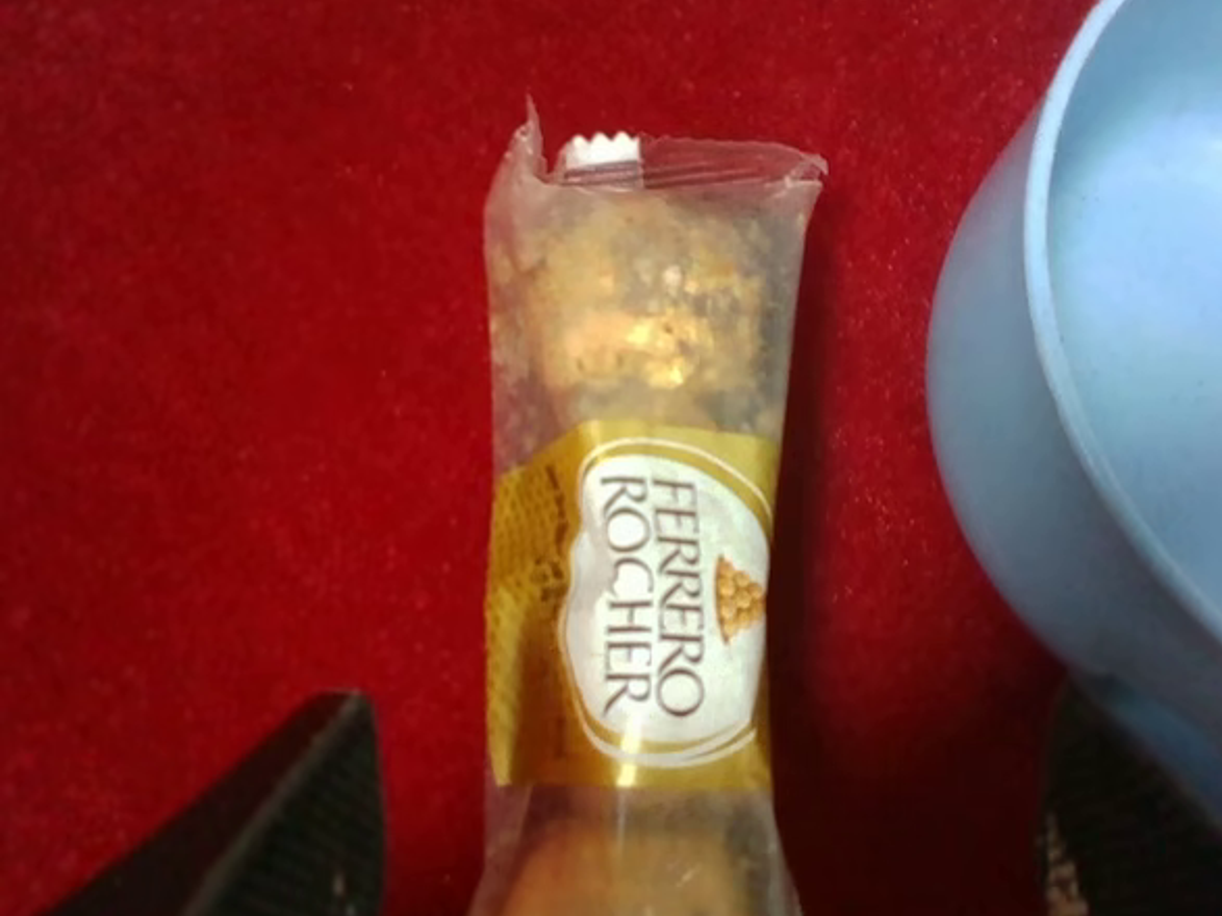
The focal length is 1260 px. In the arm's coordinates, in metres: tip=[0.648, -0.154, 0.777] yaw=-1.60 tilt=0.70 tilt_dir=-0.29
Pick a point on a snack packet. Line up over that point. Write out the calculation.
Snack packet: at (633, 581)
Spot straight below the gripper: (669, 775)
Offset right in the image ≈ -0.005 m
Offset up in the image ≈ 0.022 m
Image right, in the arm's axes = (cos(yaw), sin(yaw)) = (cos(-1.60), sin(-1.60)) = (-0.029, -1.000)
Image up, in the arm's axes = (-sin(yaw), cos(yaw)) = (1.000, -0.029)
Move = offset right × image right + offset up × image up = -0.005 × (-0.029, -1.000) + 0.022 × (1.000, -0.029) = (0.022, 0.004) m
Goal = tip + move = (0.648, -0.154) + (0.022, 0.004) = (0.670, -0.150) m
Distance to move = √(0.022² + 0.004²) = 0.022 m
Lined up already (within 0.02 m)? 0.022 ≥ 0.02, so no
